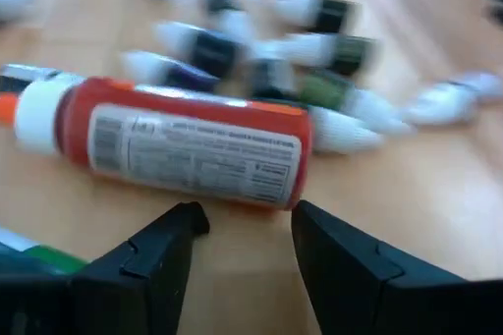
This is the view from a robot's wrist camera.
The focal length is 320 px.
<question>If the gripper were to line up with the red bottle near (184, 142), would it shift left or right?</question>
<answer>left</answer>
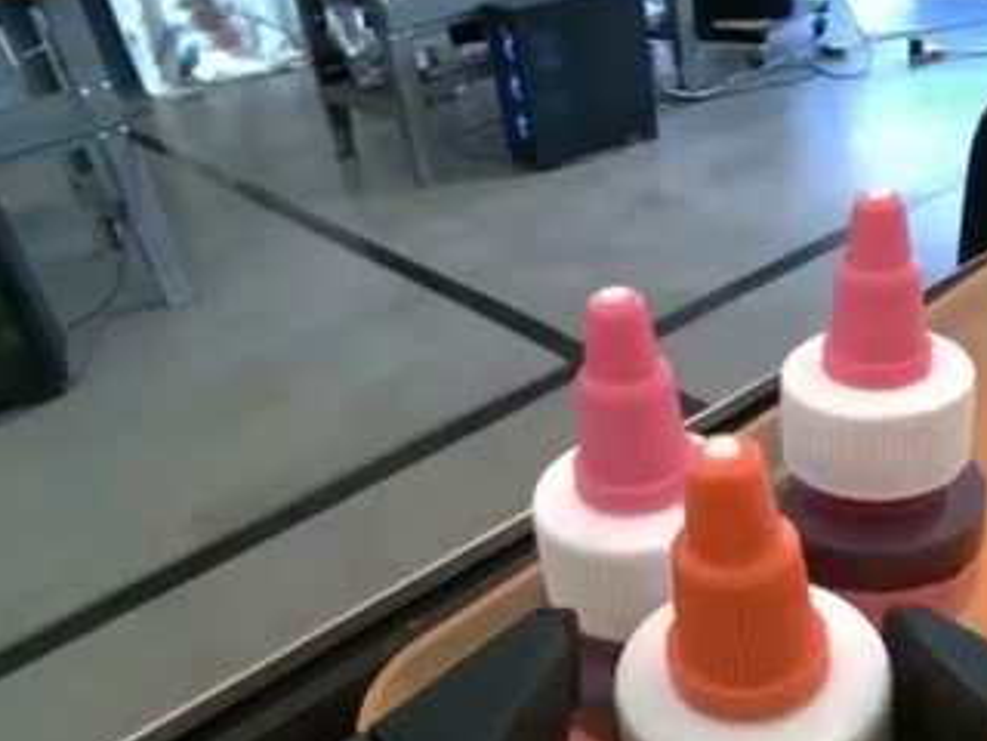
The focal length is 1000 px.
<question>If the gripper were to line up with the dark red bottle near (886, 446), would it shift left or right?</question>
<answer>right</answer>
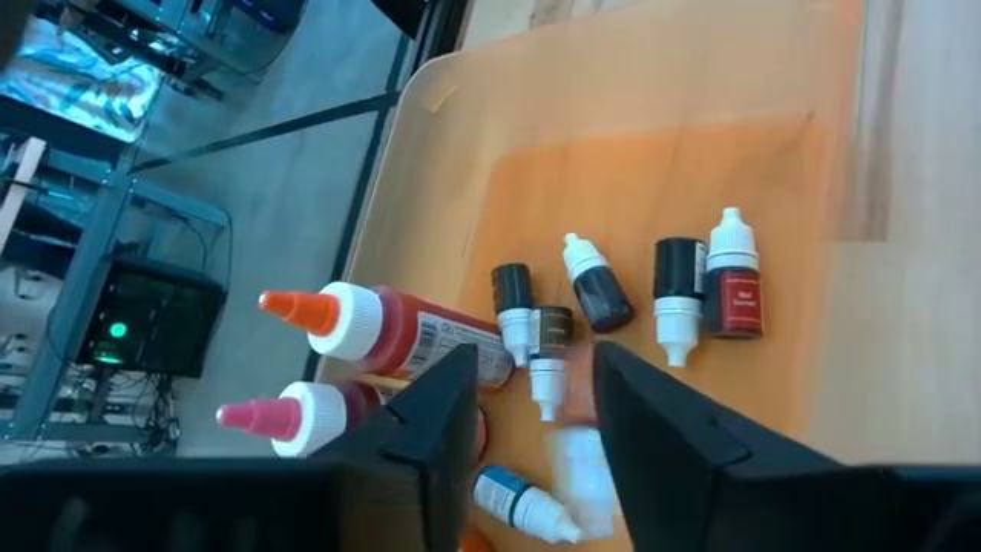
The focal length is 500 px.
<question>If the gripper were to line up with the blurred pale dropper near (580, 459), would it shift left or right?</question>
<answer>right</answer>
